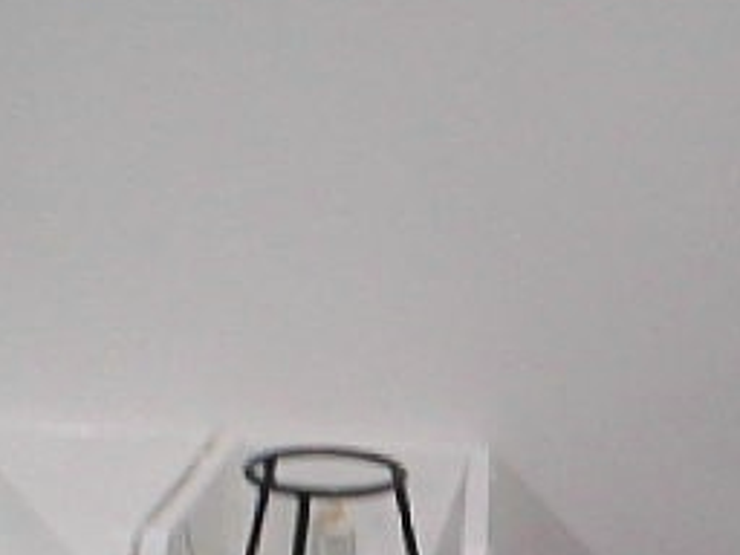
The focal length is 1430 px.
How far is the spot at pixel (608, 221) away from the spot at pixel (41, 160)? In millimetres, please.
Around 318 millimetres.

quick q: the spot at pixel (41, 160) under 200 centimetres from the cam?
Yes.

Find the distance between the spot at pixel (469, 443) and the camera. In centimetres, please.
Around 82.6 centimetres.

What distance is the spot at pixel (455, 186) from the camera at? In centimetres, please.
Around 80.3 centimetres.

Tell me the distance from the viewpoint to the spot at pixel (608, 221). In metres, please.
Around 0.799 metres.

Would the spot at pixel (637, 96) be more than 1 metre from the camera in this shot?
No.

